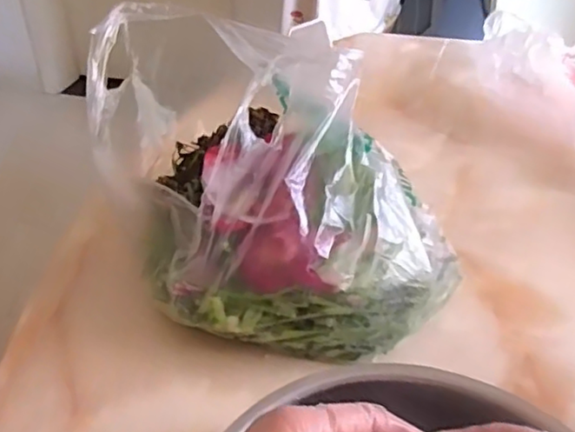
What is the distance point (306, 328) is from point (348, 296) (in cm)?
3.9

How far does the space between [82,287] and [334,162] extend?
25.6cm

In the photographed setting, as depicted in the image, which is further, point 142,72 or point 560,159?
point 560,159

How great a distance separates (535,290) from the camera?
0.555m

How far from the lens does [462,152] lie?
0.732 meters

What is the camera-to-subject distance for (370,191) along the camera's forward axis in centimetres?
48.2

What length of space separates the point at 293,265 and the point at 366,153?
10.6cm

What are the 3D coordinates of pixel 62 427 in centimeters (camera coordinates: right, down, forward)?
(-15.9, 14.6, 46.4)

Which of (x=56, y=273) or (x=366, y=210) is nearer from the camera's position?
(x=366, y=210)

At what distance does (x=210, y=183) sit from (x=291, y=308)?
109 mm

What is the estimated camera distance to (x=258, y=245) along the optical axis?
485 millimetres

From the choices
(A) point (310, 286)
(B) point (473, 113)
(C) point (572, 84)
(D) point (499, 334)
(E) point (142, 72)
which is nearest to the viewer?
(A) point (310, 286)

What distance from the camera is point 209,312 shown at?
1.572ft

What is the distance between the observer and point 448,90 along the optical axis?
83.1cm

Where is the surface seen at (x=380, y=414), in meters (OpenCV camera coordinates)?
(0.043, 0.092, 0.326)

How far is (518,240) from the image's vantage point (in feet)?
1.976

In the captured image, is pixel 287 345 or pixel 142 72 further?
pixel 142 72

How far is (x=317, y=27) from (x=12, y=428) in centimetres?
55.9

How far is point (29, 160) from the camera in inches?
88.50

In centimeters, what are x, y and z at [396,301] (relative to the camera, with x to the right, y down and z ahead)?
(7.7, 5.9, 48.2)

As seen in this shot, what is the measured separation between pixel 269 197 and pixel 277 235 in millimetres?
32

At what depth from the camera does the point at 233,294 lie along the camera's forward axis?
0.489 m

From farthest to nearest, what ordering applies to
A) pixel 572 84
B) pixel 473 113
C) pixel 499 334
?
pixel 473 113 → pixel 572 84 → pixel 499 334
